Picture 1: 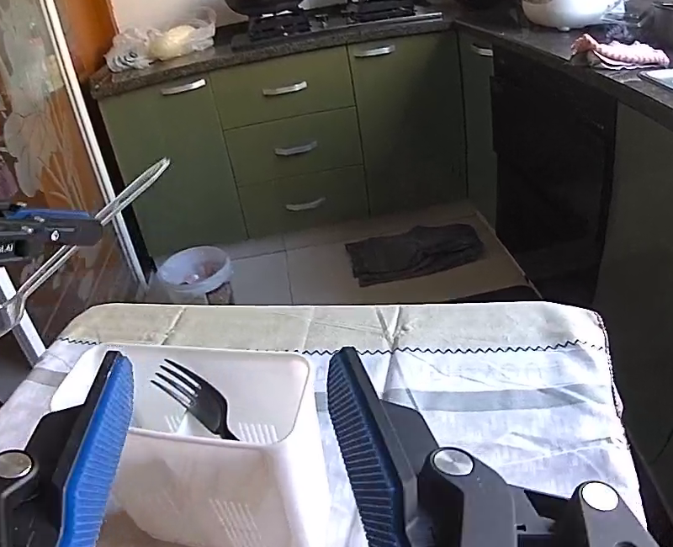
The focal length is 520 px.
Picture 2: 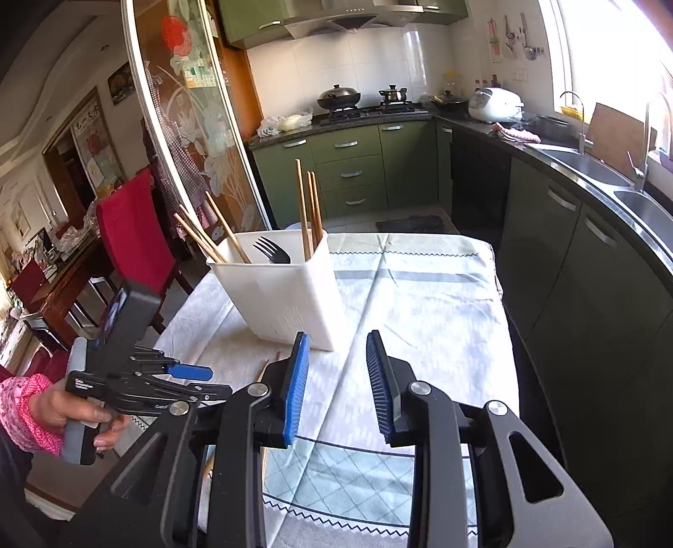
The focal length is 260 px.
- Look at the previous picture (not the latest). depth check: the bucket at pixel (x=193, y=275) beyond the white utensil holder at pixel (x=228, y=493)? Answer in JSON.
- {"result": true}
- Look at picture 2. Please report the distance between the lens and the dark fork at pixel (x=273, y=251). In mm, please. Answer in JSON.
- {"result_mm": 304}
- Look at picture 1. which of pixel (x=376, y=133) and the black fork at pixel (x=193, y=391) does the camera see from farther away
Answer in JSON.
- {"result": "pixel (x=376, y=133)"}
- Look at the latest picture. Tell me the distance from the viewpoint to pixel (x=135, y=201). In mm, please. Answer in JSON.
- {"result_mm": 869}
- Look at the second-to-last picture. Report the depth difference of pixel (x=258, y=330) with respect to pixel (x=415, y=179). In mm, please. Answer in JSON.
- {"result_mm": -1363}
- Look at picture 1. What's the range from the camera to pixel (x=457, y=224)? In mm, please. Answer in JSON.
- {"result_mm": 1946}
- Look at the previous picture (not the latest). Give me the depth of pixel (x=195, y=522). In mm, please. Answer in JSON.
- {"result_mm": 295}
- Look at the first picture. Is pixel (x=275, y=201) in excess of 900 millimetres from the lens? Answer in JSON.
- {"result": true}
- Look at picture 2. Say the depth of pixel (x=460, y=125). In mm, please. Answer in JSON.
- {"result_mm": 1050}
